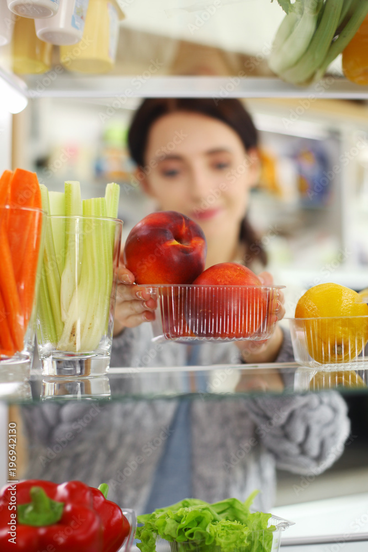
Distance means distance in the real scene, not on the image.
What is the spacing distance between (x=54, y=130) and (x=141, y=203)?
1.51 ft

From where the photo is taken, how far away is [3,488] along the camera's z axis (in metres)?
0.38

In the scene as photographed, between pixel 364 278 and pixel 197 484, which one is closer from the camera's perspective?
pixel 197 484

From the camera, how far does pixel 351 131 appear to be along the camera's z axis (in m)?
2.30

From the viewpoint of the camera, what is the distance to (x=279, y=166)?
2213mm

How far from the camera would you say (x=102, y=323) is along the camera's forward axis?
43cm

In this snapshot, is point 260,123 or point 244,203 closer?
point 244,203

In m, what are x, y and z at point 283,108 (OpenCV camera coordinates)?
(0.46, -0.77, 2.18)

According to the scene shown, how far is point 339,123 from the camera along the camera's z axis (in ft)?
7.52

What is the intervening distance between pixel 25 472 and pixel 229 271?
4.35 feet

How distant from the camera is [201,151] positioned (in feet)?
5.41

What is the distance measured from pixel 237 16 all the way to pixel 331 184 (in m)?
0.95

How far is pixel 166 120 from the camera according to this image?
5.44ft

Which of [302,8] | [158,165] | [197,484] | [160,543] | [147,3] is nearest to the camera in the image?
[160,543]

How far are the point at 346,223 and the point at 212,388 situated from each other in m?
2.13

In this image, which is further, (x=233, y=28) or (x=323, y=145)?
(x=323, y=145)

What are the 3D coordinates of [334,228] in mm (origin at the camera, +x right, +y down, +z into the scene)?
(732, -229, 2309)

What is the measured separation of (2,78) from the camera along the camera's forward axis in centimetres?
52

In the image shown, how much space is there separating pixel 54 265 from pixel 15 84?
26 centimetres

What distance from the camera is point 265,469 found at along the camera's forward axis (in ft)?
4.46

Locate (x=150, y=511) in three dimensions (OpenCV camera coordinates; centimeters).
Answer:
(-10, 67, 135)

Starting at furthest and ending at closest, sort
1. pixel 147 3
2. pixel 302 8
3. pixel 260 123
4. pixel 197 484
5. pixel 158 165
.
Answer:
pixel 260 123 > pixel 158 165 > pixel 197 484 > pixel 147 3 > pixel 302 8

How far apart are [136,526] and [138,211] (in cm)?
172
